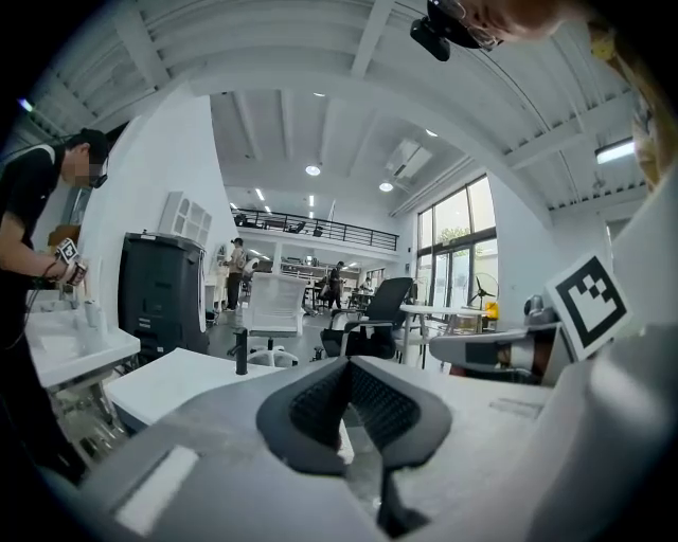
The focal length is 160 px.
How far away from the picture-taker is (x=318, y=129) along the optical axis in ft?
12.653

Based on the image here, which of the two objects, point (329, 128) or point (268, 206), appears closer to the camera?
point (329, 128)

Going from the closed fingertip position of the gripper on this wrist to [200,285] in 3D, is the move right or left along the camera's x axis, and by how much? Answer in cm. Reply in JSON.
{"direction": "left", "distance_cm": 123.2}

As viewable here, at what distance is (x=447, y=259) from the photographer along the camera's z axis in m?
4.285

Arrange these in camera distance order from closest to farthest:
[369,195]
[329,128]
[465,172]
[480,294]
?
[480,294]
[465,172]
[329,128]
[369,195]

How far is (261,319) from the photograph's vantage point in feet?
3.880

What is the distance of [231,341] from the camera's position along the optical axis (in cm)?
157.0

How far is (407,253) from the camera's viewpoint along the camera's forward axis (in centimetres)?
554.3

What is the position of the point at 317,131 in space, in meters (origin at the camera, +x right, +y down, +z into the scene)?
(-0.815, -4.418, 3.933)

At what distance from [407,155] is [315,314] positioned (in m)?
4.985

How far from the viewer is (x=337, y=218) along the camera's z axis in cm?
598.8

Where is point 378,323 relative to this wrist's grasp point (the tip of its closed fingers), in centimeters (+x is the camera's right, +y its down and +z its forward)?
(20.9, 25.2, 84.5)

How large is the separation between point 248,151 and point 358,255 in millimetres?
5580

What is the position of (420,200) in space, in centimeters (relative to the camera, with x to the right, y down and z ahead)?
(263.5, -255.3, 492.4)

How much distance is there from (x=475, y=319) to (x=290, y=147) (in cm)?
711.9

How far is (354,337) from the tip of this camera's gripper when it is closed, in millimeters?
1190

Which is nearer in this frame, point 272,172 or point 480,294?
point 480,294

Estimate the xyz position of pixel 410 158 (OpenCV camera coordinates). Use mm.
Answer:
(1887, -3290, 3736)

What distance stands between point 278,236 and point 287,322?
4781mm

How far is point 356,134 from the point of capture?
3823mm

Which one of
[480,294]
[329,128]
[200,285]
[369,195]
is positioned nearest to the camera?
[200,285]

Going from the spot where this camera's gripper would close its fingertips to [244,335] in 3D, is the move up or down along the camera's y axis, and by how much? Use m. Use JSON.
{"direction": "down", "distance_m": 0.161}

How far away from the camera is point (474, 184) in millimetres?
3299

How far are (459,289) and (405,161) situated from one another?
3.831m

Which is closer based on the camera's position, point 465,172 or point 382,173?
point 465,172

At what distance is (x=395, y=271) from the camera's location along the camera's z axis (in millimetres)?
6042

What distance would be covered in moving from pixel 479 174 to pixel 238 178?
784.6 centimetres
